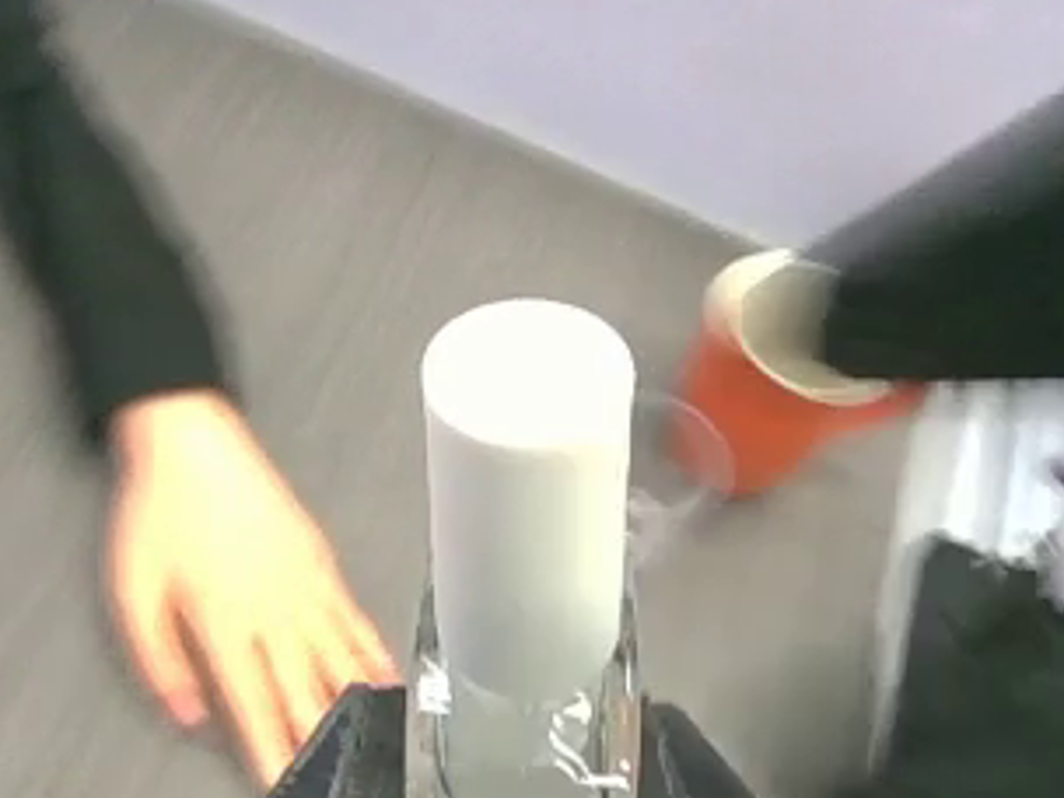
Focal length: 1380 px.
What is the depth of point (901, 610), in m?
0.679
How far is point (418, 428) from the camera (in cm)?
66.1
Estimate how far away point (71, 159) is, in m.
0.616
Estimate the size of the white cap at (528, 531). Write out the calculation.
Physical size ≈ 3.2 cm
Edges: (528, 302), (528, 698)
Size in the image = 698 - 302 = 396 px
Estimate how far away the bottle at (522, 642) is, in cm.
11.4
